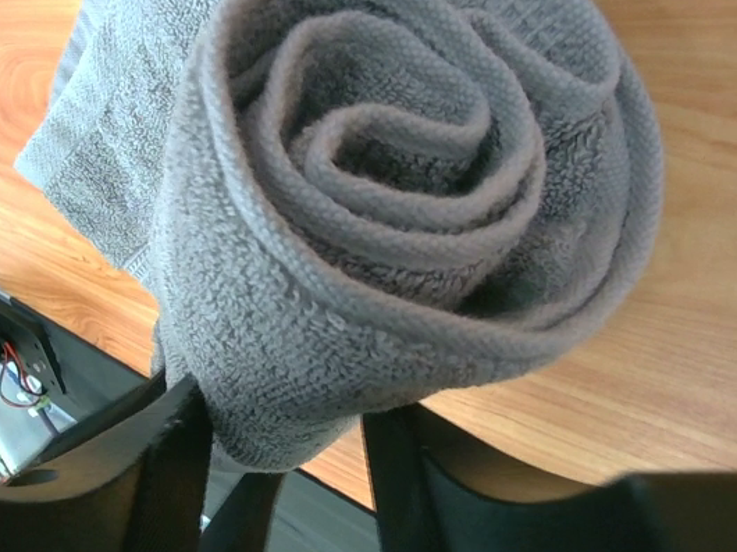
### how far r the fingers from the grey terry towel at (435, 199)
8.1 cm

